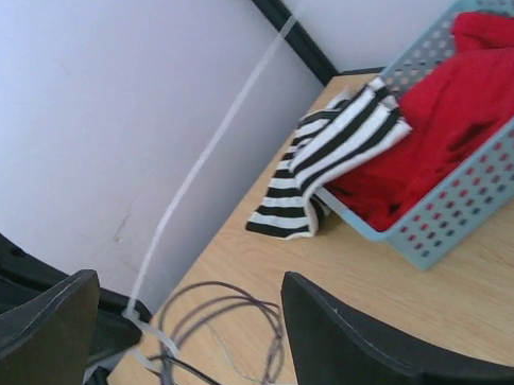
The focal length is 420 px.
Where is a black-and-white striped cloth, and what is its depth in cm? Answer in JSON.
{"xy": [356, 127], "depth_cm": 50.0}
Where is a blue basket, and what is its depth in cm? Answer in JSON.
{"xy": [502, 167], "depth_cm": 36.9}
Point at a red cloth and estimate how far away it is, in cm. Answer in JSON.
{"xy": [458, 106], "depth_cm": 43.4}
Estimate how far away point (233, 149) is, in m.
0.798
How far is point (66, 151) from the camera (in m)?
0.690
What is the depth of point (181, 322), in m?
0.694
